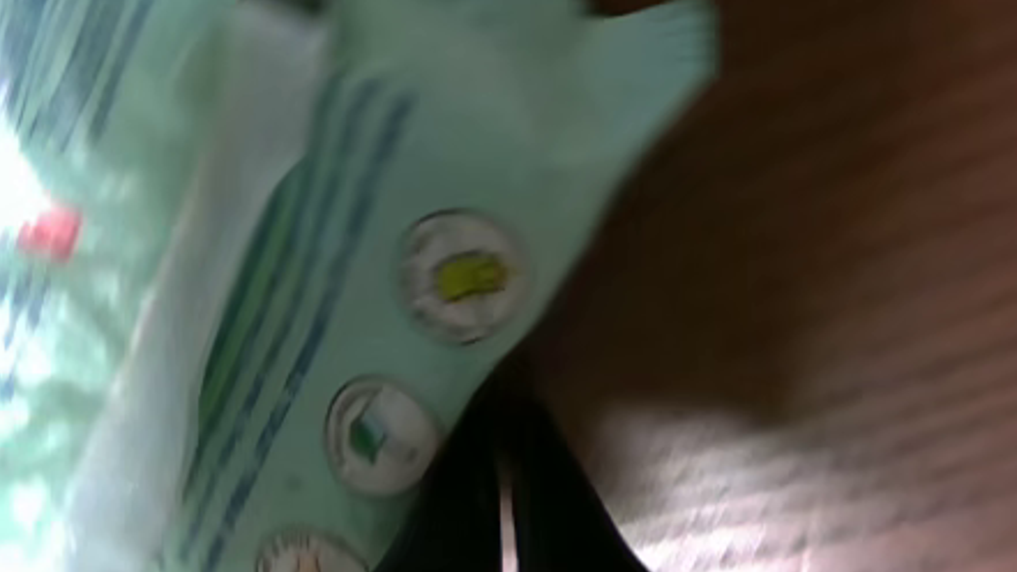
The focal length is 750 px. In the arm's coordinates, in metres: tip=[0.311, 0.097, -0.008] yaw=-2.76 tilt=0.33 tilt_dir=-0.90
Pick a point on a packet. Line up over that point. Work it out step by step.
Packet: pixel (74, 252)
Going straight down, the gripper lands at: (488, 454)
Gap right in the image: about -0.047 m
Gap up in the image: about 0.028 m
Image right, in the arm's axes = (cos(yaw), sin(yaw)) = (cos(-2.76), sin(-2.76)) = (-0.928, -0.372)
Image up, in the arm's axes = (-sin(yaw), cos(yaw)) = (0.372, -0.928)
Move = gap right * image right + gap up * image up = -0.047 * (-0.928, -0.372) + 0.028 * (0.372, -0.928) = (0.054, -0.009) m
Goal = tip + move = (0.311, 0.097) + (0.054, -0.009) = (0.365, 0.088) m
Distance to move = sqrt(0.054^2 + (-0.009)^2) = 0.055 m
Lined up before moving (within 0.02 m)? 0.055 >= 0.02, so no
